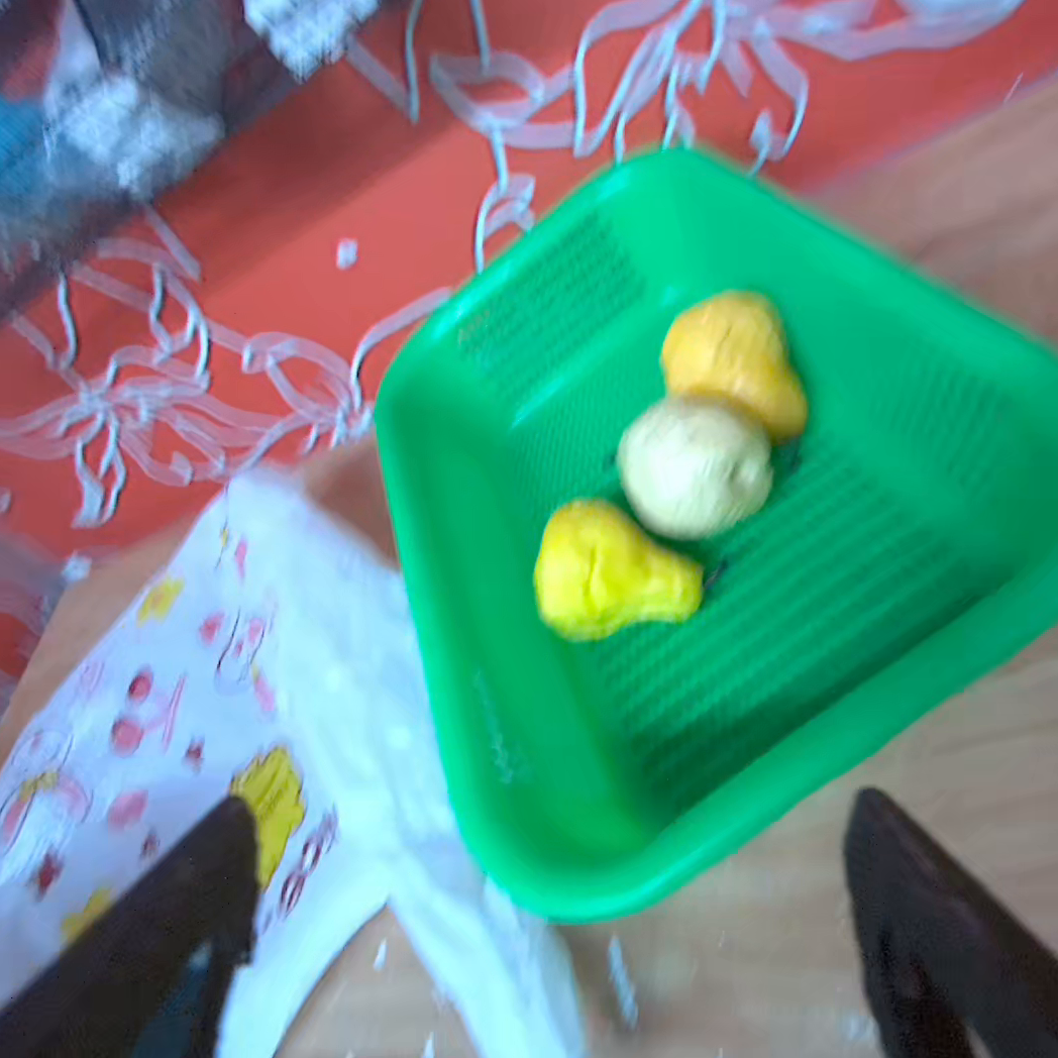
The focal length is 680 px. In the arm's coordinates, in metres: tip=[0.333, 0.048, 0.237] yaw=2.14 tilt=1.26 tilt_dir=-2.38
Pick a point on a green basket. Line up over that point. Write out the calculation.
Green basket: pixel (936, 531)
Spot straight below the gripper: (886, 1007)
Error right in the image ≈ 0.072 m
Error up in the image ≈ 0.159 m
Image right, in the arm's axes = (cos(yaw), sin(yaw)) = (cos(2.14), sin(2.14)) = (-0.539, 0.842)
Image up, in the arm's axes = (-sin(yaw), cos(yaw)) = (-0.842, -0.539)
Move = error right × image right + error up × image up = 0.072 × (-0.539, 0.842) + 0.159 × (-0.842, -0.539) = (-0.173, -0.025) m
Target = tip + move = (0.333, 0.048) + (-0.173, -0.025) = (0.160, 0.023) m
Length of the move = √((-0.173)² + (-0.025)²) = 0.175 m
Already lined up (within 0.02 m)? 0.175 ≥ 0.02, so no
